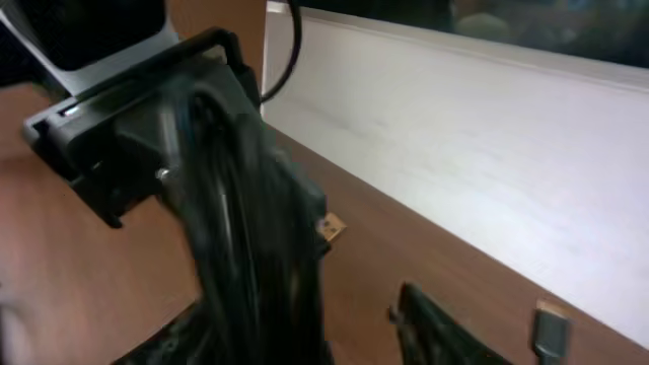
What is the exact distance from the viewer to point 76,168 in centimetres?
12.9

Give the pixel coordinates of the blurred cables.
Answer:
[254,233]

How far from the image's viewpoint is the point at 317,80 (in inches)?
37.05

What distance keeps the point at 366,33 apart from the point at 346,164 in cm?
34.4

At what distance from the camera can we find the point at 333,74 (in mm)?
892

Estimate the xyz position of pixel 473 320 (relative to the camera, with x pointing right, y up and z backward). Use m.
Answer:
(0.245, -0.226, -0.529)

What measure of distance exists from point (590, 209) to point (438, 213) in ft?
0.914

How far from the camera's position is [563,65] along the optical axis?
529 mm

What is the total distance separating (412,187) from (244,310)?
0.761 m

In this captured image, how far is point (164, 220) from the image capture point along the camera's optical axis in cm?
64.5

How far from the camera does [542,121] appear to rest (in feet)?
1.831

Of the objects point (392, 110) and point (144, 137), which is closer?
point (144, 137)

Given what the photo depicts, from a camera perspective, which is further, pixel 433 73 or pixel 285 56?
pixel 285 56

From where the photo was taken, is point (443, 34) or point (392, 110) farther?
point (392, 110)

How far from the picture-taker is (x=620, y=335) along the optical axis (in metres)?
0.543

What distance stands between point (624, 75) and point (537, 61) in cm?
11.6

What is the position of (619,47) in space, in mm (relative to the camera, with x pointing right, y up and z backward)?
(461, 208, -507)

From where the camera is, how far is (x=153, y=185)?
0.152m
